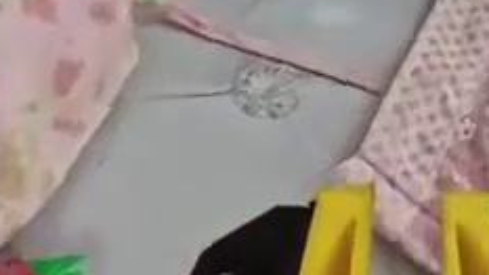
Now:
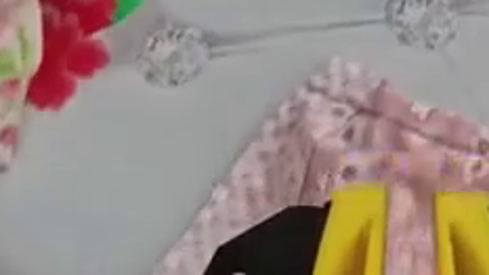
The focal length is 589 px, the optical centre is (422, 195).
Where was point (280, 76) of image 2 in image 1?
out of view
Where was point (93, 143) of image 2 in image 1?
out of view
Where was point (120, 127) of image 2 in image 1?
out of view
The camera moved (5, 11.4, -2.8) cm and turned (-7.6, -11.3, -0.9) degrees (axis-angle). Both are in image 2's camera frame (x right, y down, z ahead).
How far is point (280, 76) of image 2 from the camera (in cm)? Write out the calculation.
In image 1: out of view, so can't triangulate
Estimated depth ≈ 28.6 cm
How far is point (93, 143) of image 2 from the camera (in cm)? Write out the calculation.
In image 1: out of view, so can't triangulate
Estimated depth ≈ 26.8 cm
